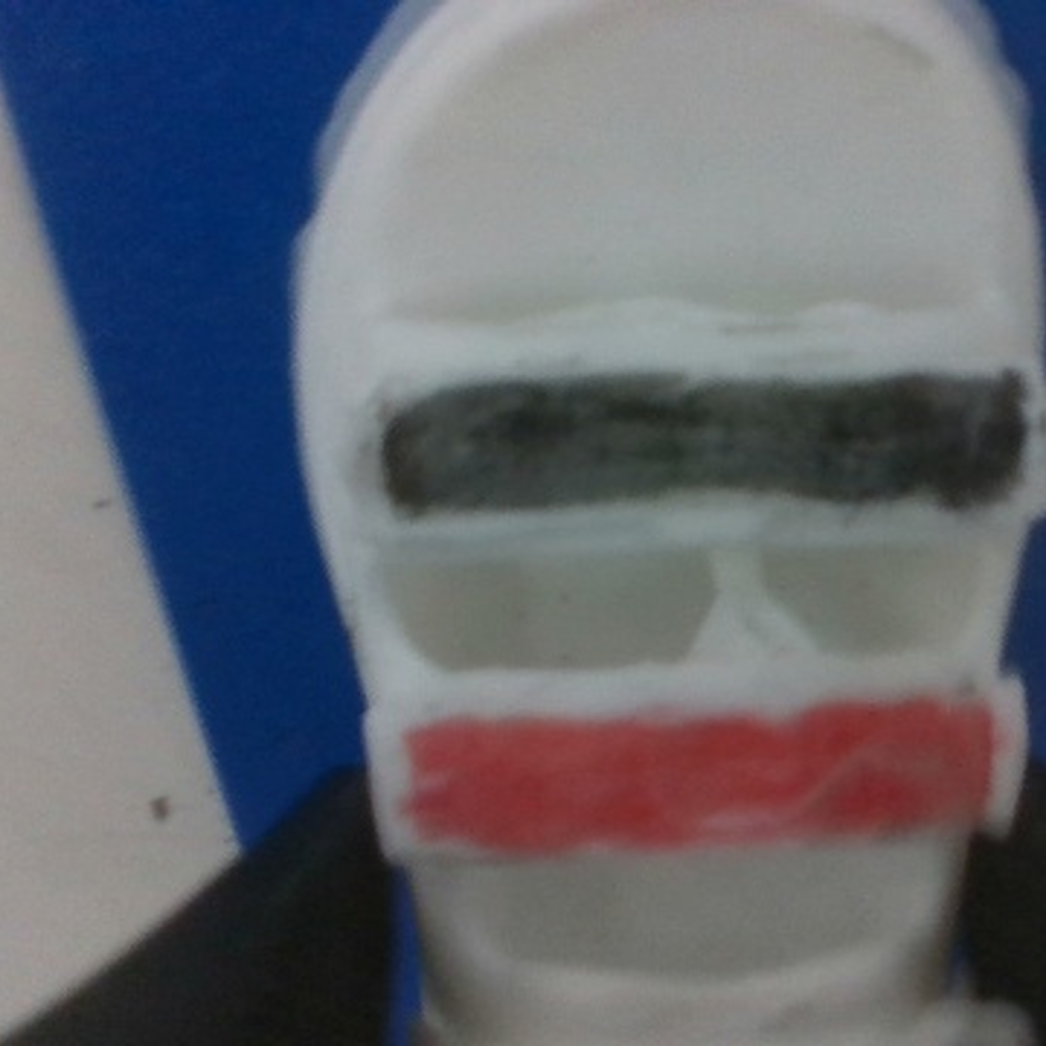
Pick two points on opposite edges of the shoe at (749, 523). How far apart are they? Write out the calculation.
True span ≈ 5.3 cm
Opposite edges: (321, 523), (1035, 523)
Span in the image = 1035 − 321 = 714 px
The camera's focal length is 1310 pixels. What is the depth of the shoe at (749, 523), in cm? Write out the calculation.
Distance = focal length × true span ÷ span in the image = 1310 × 5.3 ÷ 714 = 9.7 cm
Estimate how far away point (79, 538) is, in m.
0.126
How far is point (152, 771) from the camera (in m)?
0.139
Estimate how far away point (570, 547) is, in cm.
9.6
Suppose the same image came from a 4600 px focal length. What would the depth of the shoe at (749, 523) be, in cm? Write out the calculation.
Distance = focal length × true span ÷ span in the image = 4600 × 5.3 ÷ 714 = 34.1 cm
